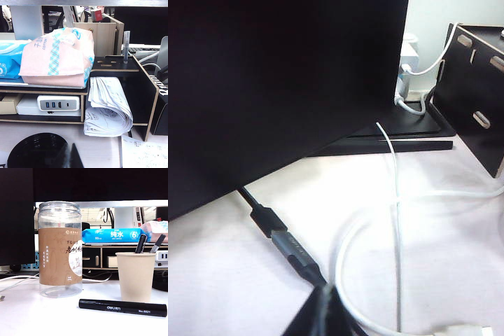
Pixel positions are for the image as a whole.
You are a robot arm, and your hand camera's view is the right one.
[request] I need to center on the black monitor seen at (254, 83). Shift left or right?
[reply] In the photo, the black monitor seen at (254, 83) is found to the left of the gripper.
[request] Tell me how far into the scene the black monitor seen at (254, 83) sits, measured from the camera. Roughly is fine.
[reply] From the viewpoint of this photo, the black monitor seen at (254, 83) is 21cm away.
